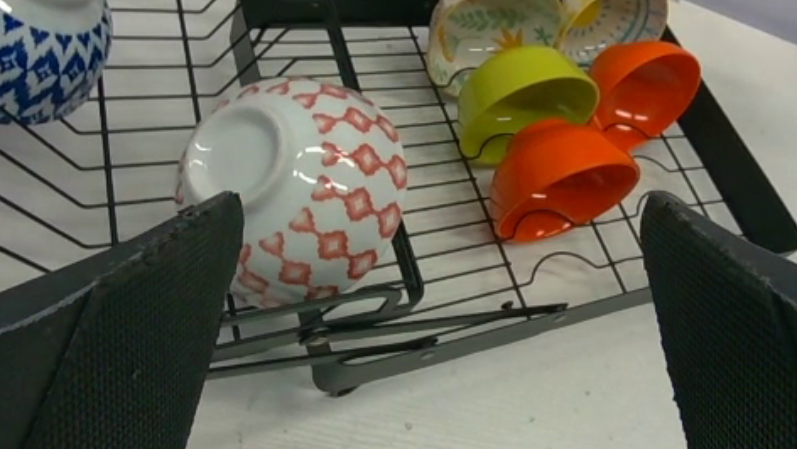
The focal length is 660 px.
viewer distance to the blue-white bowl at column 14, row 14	27.7 centimeters
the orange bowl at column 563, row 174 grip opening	9.5 centimeters
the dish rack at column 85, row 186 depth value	39.8 centimeters
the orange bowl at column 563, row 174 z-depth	42.3 centimeters
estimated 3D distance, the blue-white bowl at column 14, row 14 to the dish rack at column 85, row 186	15.3 centimeters
